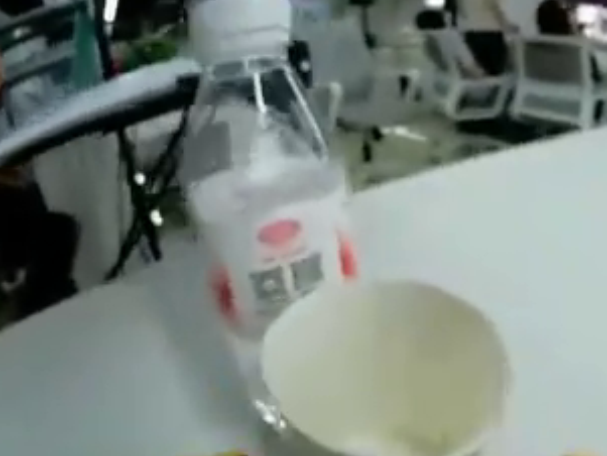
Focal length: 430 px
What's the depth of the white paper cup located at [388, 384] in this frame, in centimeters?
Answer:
About 14.2 centimeters.
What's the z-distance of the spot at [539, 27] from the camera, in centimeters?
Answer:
Looks like 192.4 centimeters.
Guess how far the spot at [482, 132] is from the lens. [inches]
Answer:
97.2 inches.
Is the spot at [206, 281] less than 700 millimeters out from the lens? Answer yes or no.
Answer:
yes
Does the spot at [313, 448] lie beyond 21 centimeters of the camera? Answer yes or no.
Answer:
no
